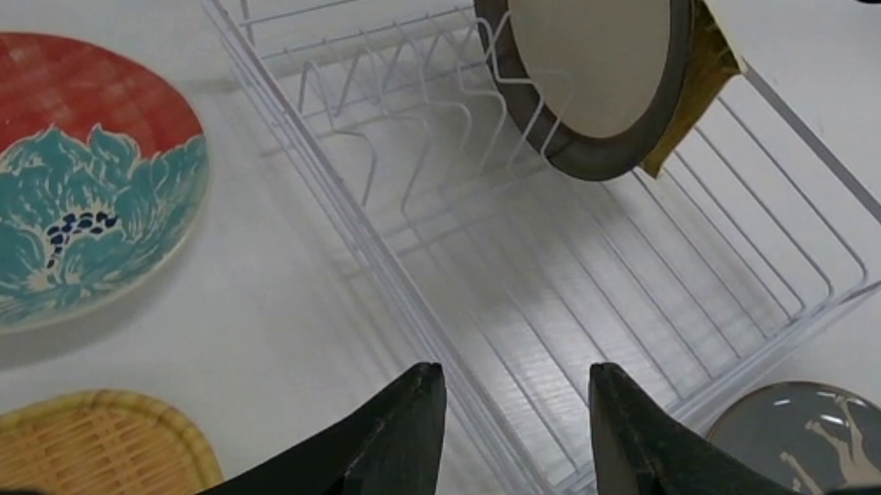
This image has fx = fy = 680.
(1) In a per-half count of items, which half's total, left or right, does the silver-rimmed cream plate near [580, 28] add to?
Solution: Right
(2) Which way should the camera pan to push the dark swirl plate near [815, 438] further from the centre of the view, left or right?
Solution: Left
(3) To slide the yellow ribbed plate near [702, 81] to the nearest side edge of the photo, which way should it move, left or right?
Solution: Right
